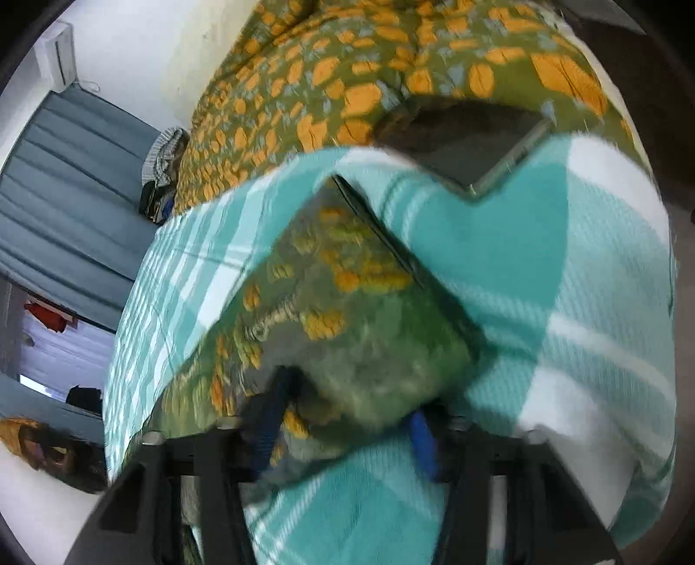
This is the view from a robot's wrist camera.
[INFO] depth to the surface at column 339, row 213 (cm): 14.6
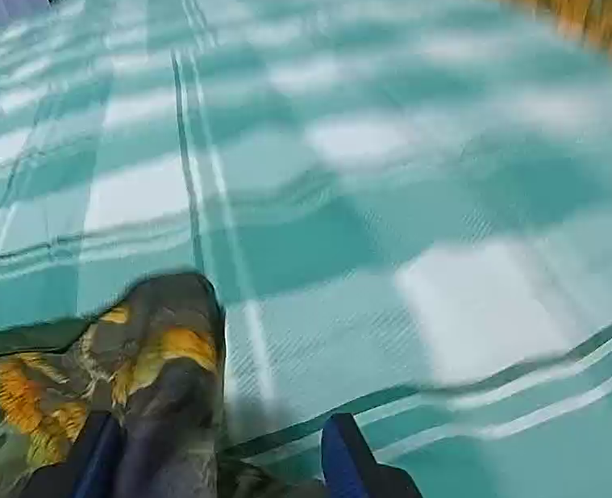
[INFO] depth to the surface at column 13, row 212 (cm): 32.8
